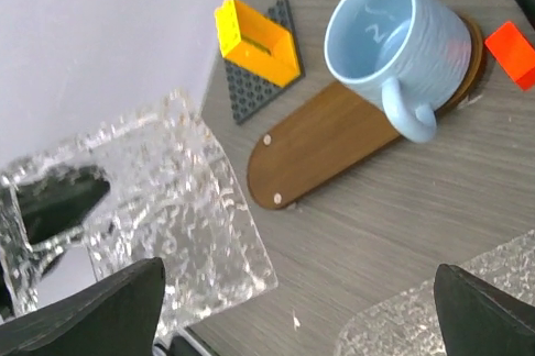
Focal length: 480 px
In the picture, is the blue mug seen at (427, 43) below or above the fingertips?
Above
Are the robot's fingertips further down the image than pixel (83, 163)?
Yes
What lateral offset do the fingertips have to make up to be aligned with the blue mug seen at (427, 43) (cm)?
9.6 centimetres to the right
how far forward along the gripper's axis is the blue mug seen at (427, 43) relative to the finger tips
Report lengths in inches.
Around 10.0 inches
